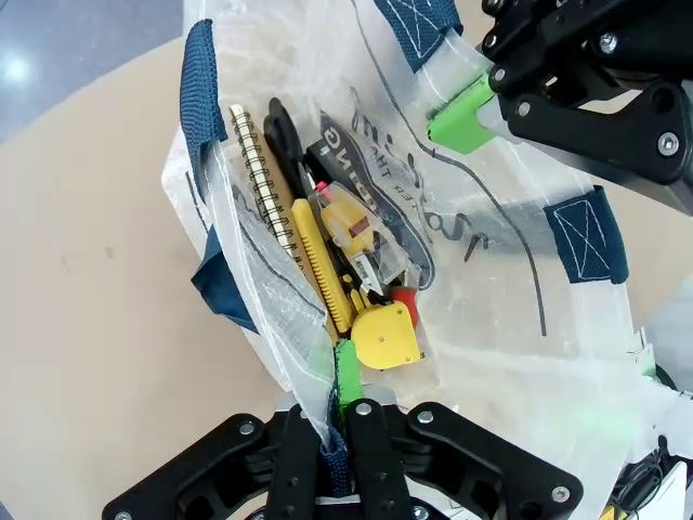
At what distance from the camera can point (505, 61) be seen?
0.106 meters

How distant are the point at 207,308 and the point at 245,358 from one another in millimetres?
62

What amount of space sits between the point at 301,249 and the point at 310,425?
0.800 feet

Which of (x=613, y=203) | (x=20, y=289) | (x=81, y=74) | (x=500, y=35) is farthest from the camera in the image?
(x=81, y=74)

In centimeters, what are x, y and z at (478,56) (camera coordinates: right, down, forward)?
(4.4, -6.8, 11.1)

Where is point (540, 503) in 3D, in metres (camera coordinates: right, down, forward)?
(0.043, 0.052, 0.067)

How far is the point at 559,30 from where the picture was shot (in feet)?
0.263

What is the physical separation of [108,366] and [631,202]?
71.1cm

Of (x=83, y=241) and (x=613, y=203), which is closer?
(x=83, y=241)

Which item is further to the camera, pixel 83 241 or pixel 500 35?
pixel 83 241

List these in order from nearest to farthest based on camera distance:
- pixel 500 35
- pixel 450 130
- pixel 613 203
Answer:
pixel 500 35, pixel 450 130, pixel 613 203

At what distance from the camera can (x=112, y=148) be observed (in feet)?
1.140

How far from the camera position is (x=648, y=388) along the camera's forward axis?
569 mm

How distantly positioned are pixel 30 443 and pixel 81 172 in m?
0.326

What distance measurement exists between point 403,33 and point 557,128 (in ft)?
0.235

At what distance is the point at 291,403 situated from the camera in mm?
114

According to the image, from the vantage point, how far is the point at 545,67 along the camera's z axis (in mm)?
92

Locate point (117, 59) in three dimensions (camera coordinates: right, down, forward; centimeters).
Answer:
(-81.6, -73.8, 109.9)

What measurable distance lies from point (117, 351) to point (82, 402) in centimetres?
7.9

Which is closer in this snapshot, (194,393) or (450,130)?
(450,130)

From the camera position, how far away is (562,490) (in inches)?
2.72

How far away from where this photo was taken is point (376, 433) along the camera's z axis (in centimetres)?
9.5

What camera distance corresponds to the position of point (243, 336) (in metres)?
0.373
